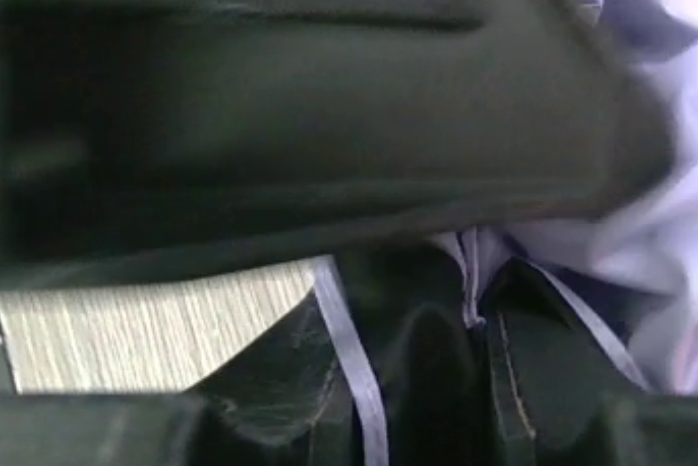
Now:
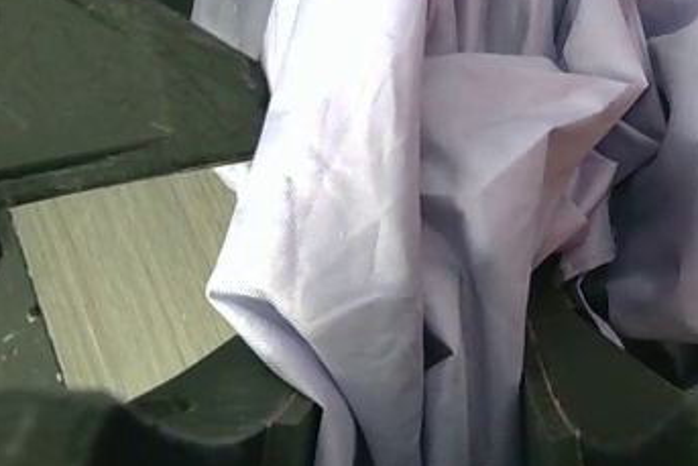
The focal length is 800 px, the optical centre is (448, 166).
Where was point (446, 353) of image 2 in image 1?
moved
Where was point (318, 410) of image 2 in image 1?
on the gripper
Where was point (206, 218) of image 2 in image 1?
hidden
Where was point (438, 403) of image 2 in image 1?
moved
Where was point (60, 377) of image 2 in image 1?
[0, 338]
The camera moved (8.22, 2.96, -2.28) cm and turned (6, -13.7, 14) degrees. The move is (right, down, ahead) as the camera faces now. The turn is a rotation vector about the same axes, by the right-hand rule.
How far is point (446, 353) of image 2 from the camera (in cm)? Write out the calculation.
Same point in image 1: it moved, so can't triangulate
Estimated depth ~ 9.2 cm
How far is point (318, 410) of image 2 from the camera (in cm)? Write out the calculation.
Same point in image 1: it moves with the camera, so can't triangulate
Estimated depth ~ 7.5 cm
